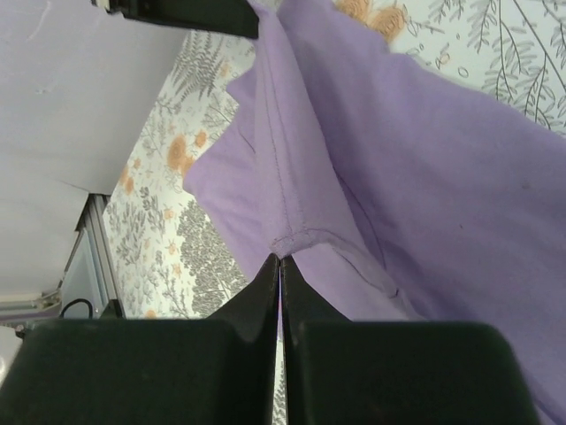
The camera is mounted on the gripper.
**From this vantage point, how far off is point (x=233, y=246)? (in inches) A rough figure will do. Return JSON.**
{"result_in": 12}

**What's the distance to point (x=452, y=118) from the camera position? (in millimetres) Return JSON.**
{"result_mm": 204}

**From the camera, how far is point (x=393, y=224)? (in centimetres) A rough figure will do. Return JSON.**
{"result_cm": 22}

